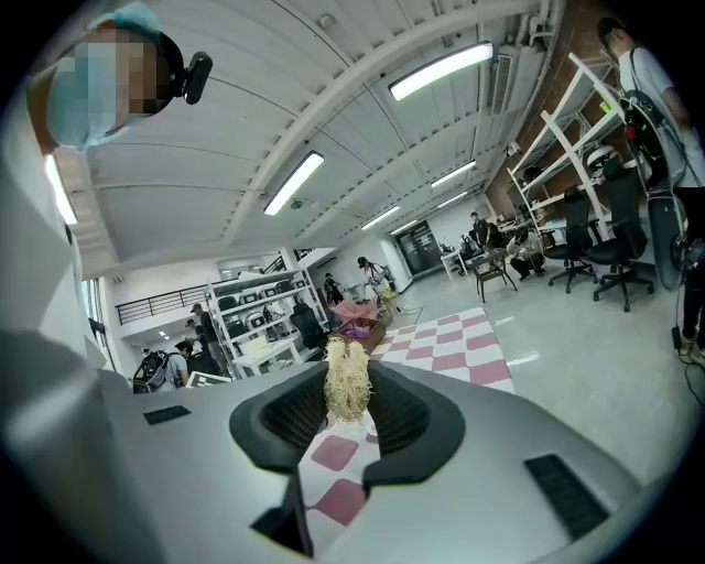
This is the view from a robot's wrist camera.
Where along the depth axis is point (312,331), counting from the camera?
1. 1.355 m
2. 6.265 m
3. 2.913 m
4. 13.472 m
3. 2.913 m
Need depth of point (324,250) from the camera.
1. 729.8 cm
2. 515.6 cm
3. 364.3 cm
2. 515.6 cm
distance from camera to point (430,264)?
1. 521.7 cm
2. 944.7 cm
1. 521.7 cm
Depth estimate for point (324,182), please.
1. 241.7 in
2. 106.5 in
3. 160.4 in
2. 106.5 in
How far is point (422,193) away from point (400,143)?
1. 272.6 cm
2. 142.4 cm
1. 272.6 cm
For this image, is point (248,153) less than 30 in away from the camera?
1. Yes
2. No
2. No
